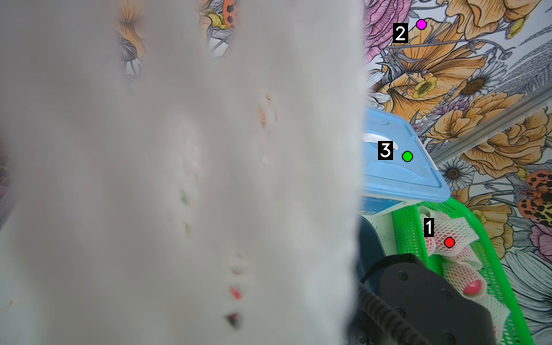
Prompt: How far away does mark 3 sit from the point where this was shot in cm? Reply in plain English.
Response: Close to 45.0 centimetres.

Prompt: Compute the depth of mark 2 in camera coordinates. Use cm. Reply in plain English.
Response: I'd say 43.0 centimetres.

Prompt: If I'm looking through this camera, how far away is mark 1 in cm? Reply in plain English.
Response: Its depth is about 49.2 centimetres.

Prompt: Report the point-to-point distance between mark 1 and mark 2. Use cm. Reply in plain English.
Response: 49.3 centimetres

